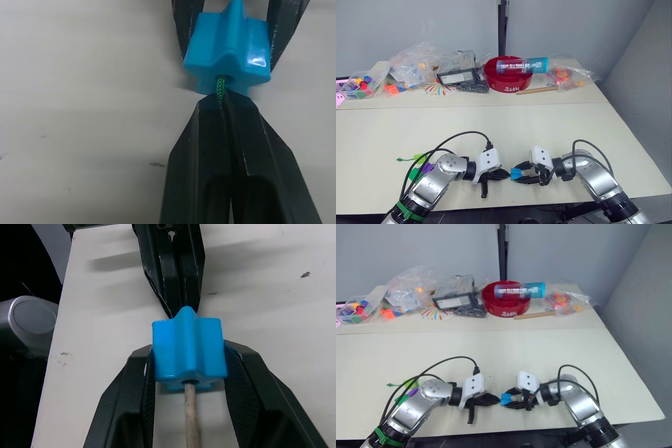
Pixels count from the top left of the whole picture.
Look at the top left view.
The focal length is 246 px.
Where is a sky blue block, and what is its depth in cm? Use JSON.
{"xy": [229, 53], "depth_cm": 8.6}
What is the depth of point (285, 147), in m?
0.07
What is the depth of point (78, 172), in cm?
8.8
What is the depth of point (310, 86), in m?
0.11
